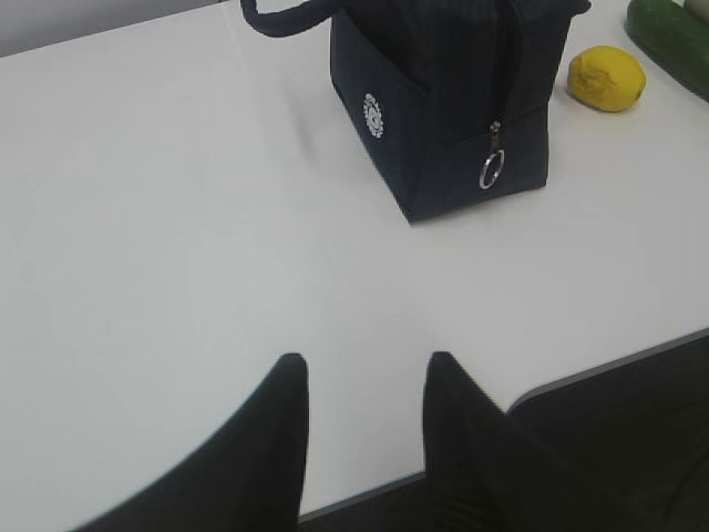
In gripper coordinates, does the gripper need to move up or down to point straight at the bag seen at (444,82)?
Move up.
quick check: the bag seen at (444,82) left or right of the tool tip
Going by the photo, right.
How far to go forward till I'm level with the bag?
Roughly 26.5cm.
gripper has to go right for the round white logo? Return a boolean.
true
